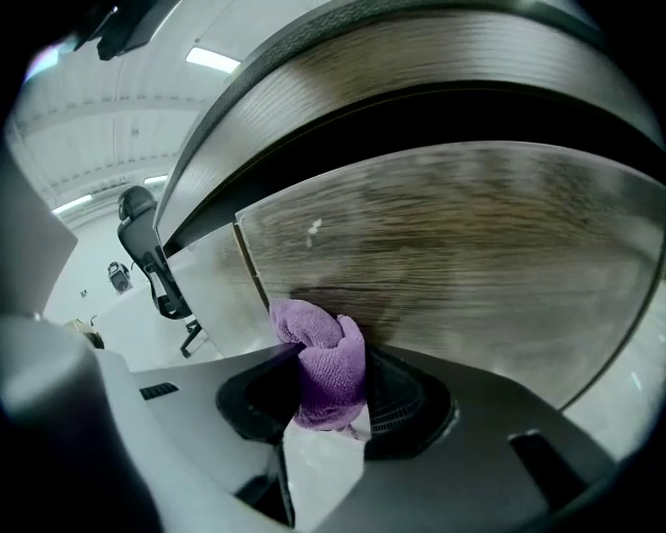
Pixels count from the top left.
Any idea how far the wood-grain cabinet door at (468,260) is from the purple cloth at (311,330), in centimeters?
About 9.4 centimeters apart.
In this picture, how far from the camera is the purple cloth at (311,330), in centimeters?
Looks like 9.4 centimeters.
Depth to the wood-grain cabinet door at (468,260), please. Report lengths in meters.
0.061 meters, roughly.
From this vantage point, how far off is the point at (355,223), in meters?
It's about 0.078 meters away.
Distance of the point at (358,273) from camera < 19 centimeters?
Yes
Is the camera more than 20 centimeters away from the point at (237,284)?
No
